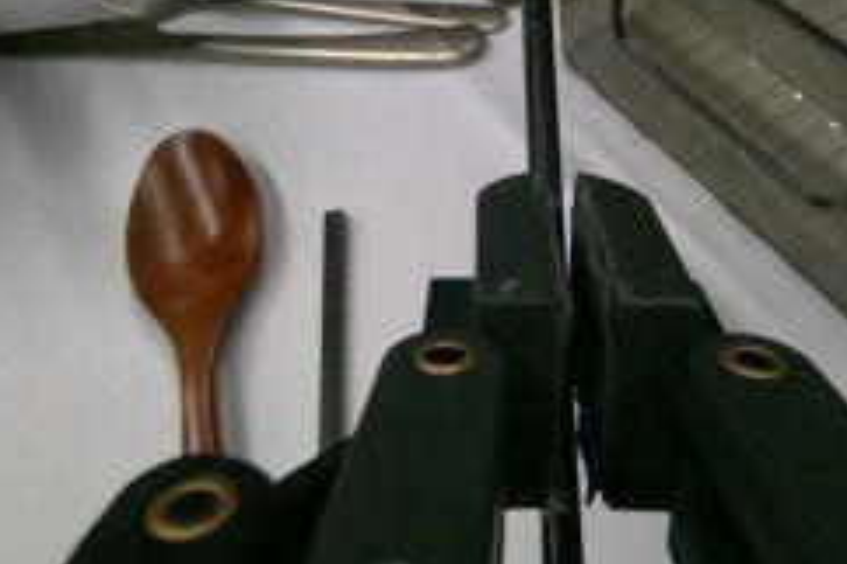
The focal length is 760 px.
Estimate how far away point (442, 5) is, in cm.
28.8
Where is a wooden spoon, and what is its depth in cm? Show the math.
Position in the image: (194, 204)
Opposite edges: (138, 292), (243, 292)
Size in pixels = 243 − 138 = 105 px
Real size ≈ 3.0 cm
Depth = focal length × real size / size in pixels = 760 × 3.0 / 105 = 21.7 cm
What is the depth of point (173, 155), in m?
0.229
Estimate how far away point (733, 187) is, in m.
0.213
